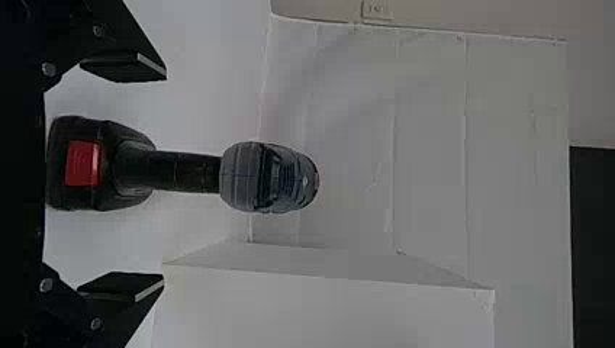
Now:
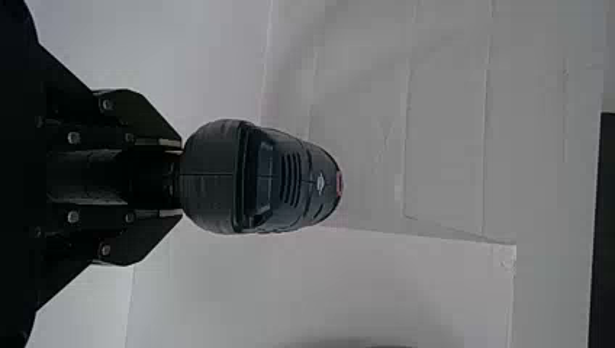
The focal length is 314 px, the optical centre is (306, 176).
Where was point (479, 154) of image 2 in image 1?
[461, 188]
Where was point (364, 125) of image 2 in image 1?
[354, 162]
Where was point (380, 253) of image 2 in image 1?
[376, 298]
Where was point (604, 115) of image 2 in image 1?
[572, 149]
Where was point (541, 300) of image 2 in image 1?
[526, 326]
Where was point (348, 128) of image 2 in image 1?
[339, 165]
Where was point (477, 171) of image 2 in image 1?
[461, 204]
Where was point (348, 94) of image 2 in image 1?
[339, 134]
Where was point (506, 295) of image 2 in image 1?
[487, 333]
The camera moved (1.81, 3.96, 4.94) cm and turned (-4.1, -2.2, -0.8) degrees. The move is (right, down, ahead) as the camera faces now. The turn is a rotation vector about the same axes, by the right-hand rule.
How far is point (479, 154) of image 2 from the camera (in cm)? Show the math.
In image 1: (461, 188)
Lens distortion: small
Without the rotation = (461, 188) rotated by (4.1, 2.2, 0.8) degrees = (476, 168)
Disparity in y = 168 − 154 = 14 px
Pixels from centre = 168 − 176 = -8 px
Depth = (focal length × move down − pixels from centre × move ahead) ÷ disparity = (314 × 3.96 − (-8) × 4.94) ÷ 14 = (1243.44 − (-39.52)) ÷ 14 = 1282.96 ÷ 14 = 91.6 cm
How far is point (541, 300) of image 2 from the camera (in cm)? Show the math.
In image 1: (526, 326)
Lens distortion: small
Without the rotation = (526, 326) rotated by (4.1, 2.2, 0.8) degrees = (535, 306)
Disparity in x = 535 − 541 = -6 px, too small to triangulate
Estimated depth ≈ 89.6 cm
